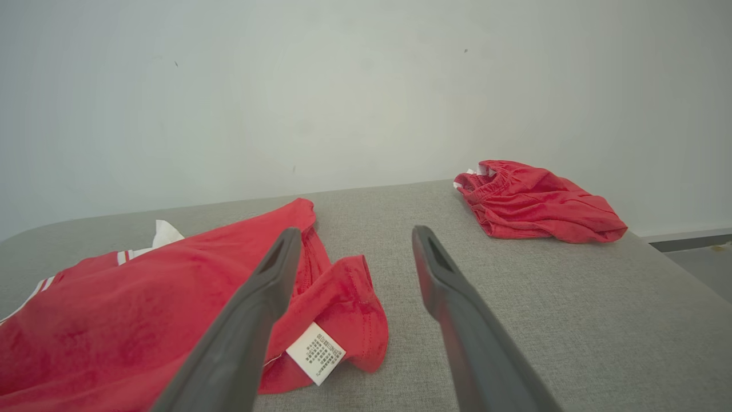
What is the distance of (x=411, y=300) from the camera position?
248 millimetres

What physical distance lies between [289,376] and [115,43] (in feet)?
2.428

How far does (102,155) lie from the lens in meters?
0.627

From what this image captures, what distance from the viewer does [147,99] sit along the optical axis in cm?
57.6

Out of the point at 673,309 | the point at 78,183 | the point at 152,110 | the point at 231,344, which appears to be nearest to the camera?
the point at 231,344

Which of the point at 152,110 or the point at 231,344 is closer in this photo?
the point at 231,344

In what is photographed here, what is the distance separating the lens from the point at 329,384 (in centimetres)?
19.4

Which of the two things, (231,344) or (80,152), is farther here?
(80,152)

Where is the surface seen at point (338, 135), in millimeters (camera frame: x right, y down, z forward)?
(-65, -205, 617)

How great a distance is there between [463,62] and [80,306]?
2.184ft

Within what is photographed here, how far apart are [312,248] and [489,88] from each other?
51.3 centimetres

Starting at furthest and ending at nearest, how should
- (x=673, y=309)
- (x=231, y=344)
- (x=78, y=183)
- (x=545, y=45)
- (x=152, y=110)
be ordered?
(x=78, y=183) → (x=152, y=110) → (x=545, y=45) → (x=673, y=309) → (x=231, y=344)

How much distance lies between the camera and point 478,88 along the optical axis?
1.873 ft

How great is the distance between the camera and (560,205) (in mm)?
309

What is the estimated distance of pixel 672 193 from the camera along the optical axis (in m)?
0.670

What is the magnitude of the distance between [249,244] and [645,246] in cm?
42.6

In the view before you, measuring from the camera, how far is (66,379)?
19.3cm

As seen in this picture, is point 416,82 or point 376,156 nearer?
point 416,82

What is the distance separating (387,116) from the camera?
1.963 feet

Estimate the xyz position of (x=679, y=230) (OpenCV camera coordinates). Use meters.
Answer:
(0.864, 0.006, 0.728)

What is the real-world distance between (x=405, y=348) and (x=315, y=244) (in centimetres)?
16.3

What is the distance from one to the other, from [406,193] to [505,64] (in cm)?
35.9

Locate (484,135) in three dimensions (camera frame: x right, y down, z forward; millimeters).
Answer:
(258, -206, 616)
